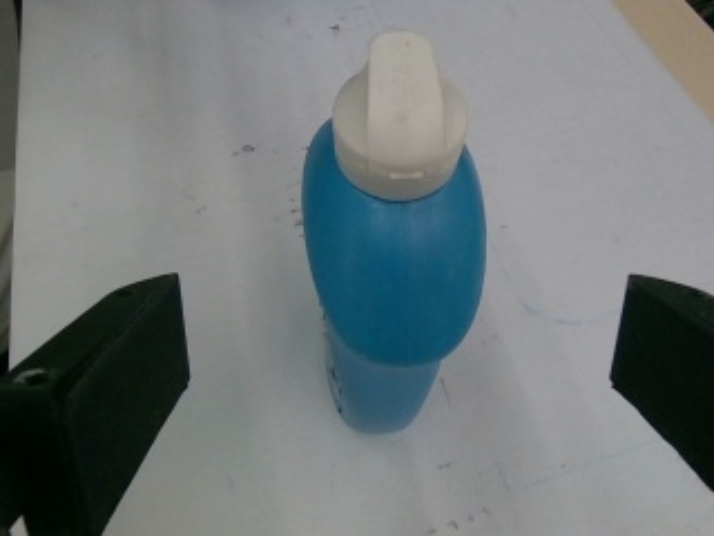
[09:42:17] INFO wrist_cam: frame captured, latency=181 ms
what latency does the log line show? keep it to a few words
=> 181 ms
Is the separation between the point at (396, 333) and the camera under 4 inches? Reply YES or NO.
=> NO.
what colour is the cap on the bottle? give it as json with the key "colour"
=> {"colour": "white"}
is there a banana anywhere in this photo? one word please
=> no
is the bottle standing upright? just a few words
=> yes, it's upright
